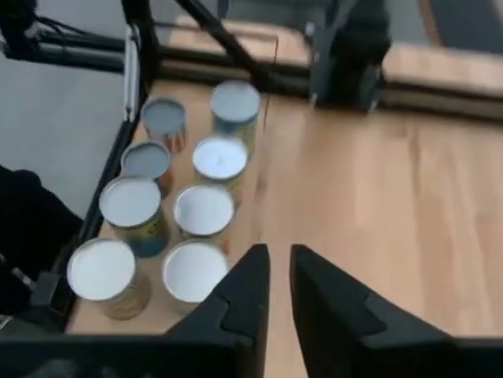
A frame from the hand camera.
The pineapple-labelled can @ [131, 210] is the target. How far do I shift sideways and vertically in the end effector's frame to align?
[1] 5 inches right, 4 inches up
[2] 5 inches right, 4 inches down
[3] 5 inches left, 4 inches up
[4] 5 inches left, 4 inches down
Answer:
[4]
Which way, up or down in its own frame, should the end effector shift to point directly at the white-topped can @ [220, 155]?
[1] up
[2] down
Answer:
[2]
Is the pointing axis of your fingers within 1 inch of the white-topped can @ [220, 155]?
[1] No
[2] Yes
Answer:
[1]
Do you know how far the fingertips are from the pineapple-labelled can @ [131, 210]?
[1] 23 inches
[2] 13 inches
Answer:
[2]
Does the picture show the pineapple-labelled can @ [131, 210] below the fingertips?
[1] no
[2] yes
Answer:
[1]
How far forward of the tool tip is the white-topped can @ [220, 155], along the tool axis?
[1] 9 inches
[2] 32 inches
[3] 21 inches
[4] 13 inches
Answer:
[4]
